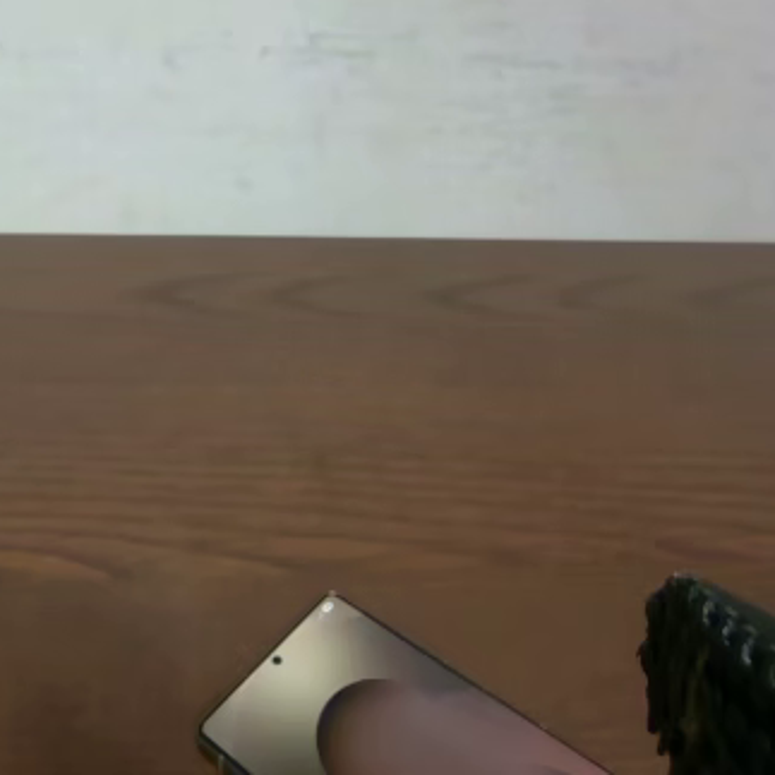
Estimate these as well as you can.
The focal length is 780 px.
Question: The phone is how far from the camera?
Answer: Approx. 262 mm

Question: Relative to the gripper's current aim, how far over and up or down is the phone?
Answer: Right: 25 mm; down: 153 mm

